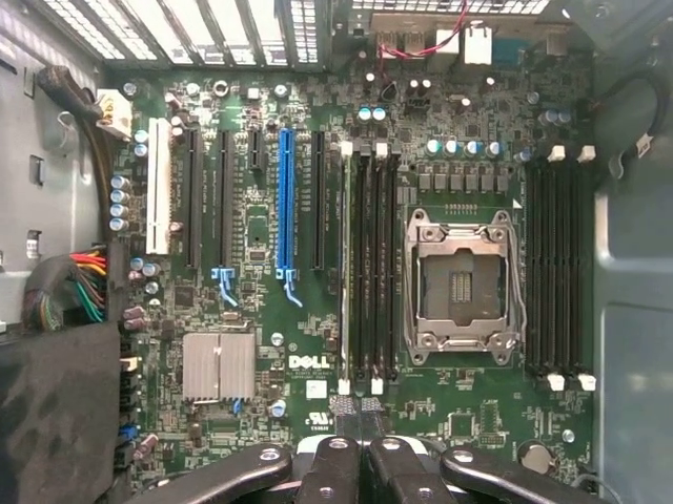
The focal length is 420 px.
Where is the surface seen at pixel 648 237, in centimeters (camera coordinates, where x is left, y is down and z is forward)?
(-18.2, -1.1, 23.9)

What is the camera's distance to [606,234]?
0.275 m

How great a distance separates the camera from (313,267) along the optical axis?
0.879ft

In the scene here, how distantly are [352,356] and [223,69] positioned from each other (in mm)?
210

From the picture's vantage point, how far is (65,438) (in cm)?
19.7

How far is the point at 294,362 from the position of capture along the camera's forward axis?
273mm

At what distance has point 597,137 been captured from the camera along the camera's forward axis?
27.7 centimetres

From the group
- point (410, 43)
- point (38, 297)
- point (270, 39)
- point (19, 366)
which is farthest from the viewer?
point (410, 43)

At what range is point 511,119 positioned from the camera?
0.922 feet

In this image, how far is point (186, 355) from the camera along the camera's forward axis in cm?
26.1

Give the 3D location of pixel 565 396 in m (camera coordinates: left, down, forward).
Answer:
(-0.156, 0.095, 0.278)

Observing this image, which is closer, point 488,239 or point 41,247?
point 41,247

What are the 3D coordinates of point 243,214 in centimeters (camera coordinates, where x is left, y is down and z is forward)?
(6.1, -2.8, 27.5)

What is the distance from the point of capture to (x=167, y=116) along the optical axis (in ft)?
0.902

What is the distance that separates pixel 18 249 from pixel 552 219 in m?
0.314

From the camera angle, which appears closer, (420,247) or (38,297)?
(38,297)

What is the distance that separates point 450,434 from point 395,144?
194 mm

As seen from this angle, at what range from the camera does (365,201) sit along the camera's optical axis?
27.4 centimetres

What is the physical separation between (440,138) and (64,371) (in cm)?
25.5

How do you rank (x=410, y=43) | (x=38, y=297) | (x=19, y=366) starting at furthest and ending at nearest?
(x=410, y=43) > (x=38, y=297) > (x=19, y=366)

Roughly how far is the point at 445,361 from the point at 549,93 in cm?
19.7

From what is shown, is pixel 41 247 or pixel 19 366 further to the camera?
pixel 41 247

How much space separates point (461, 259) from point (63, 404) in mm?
237
